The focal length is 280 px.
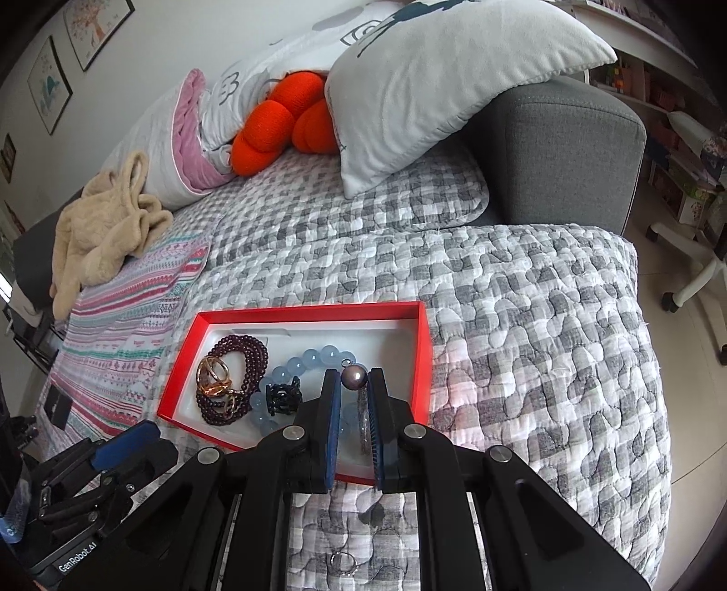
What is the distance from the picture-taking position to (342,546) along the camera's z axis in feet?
0.41

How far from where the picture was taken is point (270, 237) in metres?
0.39

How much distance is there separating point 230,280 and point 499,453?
13.39 inches

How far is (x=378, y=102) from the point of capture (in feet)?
0.85

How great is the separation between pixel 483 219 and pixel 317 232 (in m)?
0.21

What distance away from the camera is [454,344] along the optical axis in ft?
0.61

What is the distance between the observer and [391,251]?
10.55 inches

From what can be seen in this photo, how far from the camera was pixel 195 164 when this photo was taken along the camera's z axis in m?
0.64

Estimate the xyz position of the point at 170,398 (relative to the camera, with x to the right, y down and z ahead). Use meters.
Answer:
(-0.141, 0.069, 0.171)

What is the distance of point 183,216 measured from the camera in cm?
71.7

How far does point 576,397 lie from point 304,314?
18.9 centimetres

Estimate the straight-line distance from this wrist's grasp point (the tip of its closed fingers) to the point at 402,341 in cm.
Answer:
3.7

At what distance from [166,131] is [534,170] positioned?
95.6 centimetres

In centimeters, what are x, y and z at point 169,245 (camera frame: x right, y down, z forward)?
(-45.7, -15.1, 56.4)

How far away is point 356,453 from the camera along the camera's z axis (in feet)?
0.41

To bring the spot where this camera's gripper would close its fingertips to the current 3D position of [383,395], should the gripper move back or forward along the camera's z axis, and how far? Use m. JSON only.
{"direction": "back", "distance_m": 0.029}

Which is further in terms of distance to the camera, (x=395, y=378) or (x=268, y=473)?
(x=395, y=378)

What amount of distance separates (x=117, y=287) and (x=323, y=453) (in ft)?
2.84

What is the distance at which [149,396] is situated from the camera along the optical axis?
254 millimetres

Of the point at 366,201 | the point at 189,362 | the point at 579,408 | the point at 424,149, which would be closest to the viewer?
the point at 579,408

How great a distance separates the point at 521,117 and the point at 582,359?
8.36 inches

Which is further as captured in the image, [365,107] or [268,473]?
[365,107]

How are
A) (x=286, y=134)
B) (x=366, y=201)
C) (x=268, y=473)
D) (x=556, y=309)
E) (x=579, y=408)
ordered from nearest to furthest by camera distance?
1. (x=268, y=473)
2. (x=579, y=408)
3. (x=556, y=309)
4. (x=366, y=201)
5. (x=286, y=134)

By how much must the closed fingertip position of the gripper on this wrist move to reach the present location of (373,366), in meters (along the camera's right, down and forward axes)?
(0.009, -0.004, 0.022)

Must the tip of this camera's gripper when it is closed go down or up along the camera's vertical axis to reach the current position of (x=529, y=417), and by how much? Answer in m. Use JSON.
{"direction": "down", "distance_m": 0.031}

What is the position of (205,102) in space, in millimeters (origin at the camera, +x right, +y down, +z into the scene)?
(-486, -661, 622)

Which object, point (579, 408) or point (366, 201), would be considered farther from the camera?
point (366, 201)
